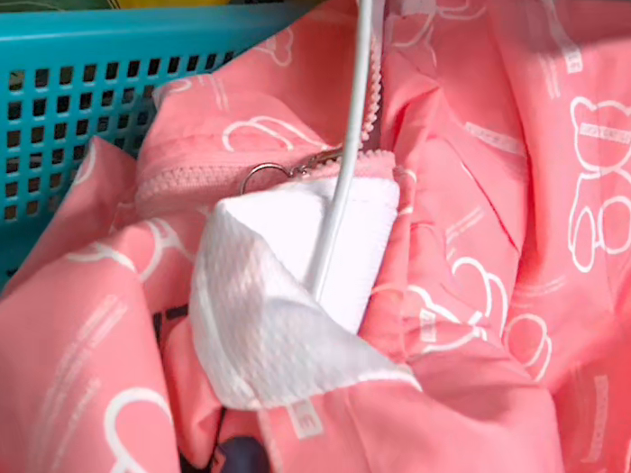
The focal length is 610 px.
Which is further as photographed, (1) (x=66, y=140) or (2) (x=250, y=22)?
(2) (x=250, y=22)

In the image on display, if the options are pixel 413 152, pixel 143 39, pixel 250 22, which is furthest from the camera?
pixel 250 22

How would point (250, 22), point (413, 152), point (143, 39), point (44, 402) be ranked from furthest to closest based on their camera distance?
point (250, 22)
point (143, 39)
point (413, 152)
point (44, 402)

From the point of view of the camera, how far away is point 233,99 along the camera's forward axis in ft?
0.762

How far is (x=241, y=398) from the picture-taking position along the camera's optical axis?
12.4 centimetres

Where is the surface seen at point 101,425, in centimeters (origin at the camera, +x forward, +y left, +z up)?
(11.1, 4.1, -3.4)

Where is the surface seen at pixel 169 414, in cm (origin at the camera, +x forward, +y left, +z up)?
(12.2, 3.1, -3.4)

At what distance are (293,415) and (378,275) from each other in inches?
3.12

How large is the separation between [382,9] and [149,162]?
0.329 feet

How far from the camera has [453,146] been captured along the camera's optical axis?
0.729 feet

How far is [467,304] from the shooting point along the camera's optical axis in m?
0.205

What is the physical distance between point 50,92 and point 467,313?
0.577 feet

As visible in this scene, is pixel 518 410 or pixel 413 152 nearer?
pixel 518 410

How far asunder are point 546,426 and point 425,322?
0.046 metres

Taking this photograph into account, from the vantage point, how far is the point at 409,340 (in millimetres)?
188

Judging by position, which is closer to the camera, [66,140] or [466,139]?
[466,139]

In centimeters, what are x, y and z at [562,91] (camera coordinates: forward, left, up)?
(22.8, -8.5, 4.8)

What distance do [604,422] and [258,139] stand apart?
167mm

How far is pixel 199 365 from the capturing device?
0.131m

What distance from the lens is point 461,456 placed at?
0.124 m

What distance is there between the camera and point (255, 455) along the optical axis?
126mm

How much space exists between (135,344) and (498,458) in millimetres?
77

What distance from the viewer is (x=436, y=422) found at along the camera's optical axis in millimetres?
125
